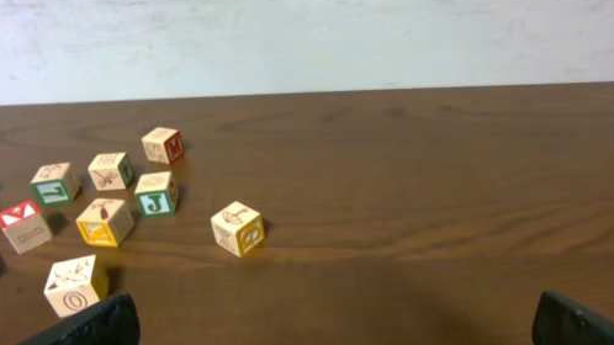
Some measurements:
**Question:** For this photo, is the pale wall seen at (x=333, y=24) or the green-sided block seen at (x=53, y=182) closer to the camera?
**Answer:** The green-sided block.

**Question:** In this photo, does the yellowish cube seen at (x=104, y=222) lie less than 800 mm from the point the shot was taken from? True or false?
**Answer:** true

**Question:** What is the Euclidean distance between the red-faced cube seen at (x=20, y=224) and the lone cube seen at (x=238, y=228)? No need to be exact.
**Answer:** 192 mm

